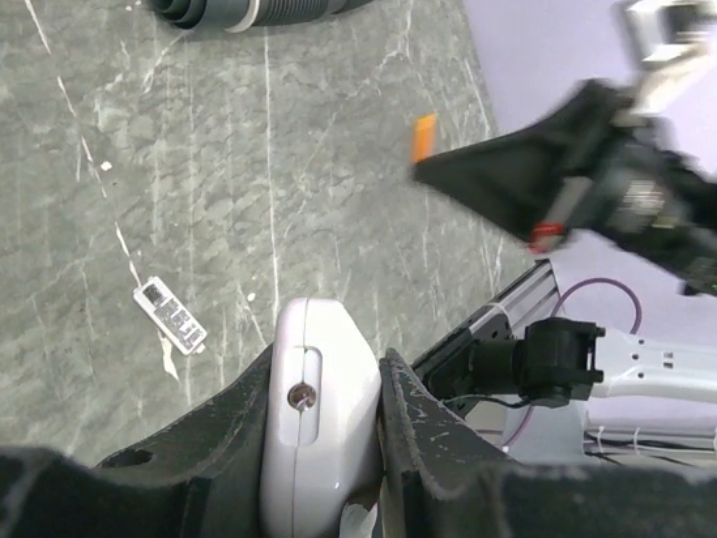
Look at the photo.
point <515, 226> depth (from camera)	14 inches
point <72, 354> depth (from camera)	14 inches
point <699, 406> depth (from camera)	32 inches
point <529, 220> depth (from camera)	13 inches
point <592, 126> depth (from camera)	12 inches
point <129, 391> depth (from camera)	14 inches
